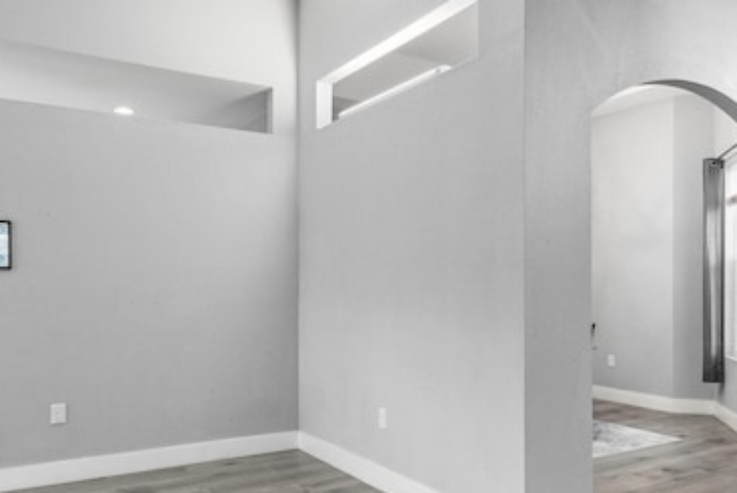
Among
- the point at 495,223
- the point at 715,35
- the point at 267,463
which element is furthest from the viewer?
the point at 267,463

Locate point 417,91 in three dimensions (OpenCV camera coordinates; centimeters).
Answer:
(29, -88, 383)

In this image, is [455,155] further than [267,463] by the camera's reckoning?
No

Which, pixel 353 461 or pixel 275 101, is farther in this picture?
pixel 275 101

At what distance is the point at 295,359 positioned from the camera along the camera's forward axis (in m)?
5.16

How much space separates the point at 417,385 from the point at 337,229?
1381 mm

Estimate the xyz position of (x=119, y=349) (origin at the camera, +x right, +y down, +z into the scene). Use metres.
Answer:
(-1.67, 0.70, 4.52)

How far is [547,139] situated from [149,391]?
3.16 metres

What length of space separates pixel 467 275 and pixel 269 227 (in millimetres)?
2167

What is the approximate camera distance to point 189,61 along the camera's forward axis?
488cm

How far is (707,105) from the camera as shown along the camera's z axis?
653 cm

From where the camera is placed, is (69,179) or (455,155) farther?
(69,179)

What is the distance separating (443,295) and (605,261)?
4.46 m

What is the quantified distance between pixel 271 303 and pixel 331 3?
224cm

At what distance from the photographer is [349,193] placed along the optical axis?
14.8 ft

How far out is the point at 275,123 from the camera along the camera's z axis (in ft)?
17.0

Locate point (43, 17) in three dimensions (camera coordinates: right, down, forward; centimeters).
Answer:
(-207, -145, 444)

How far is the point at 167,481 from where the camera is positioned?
14.0 feet

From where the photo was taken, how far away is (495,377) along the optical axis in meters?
3.15

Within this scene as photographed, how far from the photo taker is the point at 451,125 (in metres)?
3.54

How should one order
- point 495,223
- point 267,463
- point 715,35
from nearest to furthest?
point 495,223 < point 715,35 < point 267,463

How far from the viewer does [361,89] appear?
7111 millimetres

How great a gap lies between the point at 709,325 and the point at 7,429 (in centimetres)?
582
